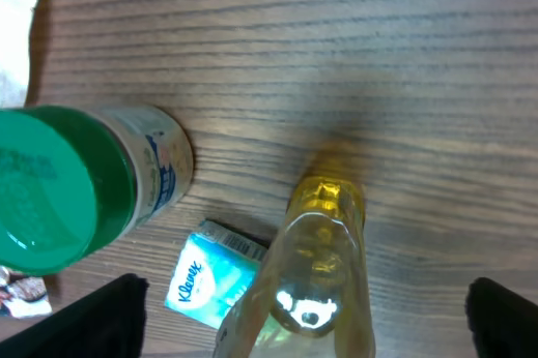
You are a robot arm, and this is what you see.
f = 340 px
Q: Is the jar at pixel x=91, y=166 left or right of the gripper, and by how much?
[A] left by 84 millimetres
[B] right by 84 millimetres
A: A
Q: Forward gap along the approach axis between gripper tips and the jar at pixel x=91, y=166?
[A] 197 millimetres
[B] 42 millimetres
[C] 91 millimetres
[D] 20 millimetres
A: B
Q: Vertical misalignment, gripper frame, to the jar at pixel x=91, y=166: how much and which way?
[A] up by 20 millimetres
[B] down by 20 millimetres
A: A
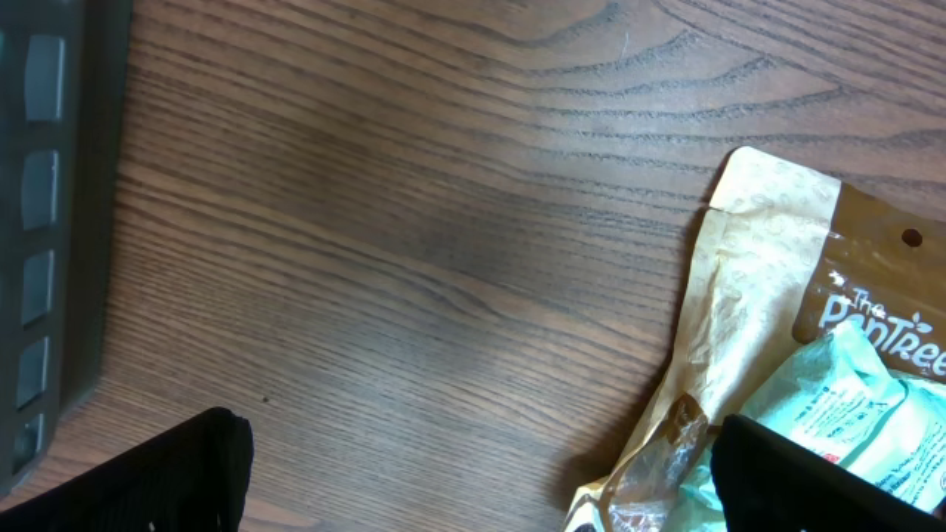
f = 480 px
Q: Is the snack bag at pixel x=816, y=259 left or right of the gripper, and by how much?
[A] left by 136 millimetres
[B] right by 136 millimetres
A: B
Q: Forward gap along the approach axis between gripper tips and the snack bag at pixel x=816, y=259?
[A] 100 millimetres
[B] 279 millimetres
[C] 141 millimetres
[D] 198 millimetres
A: A
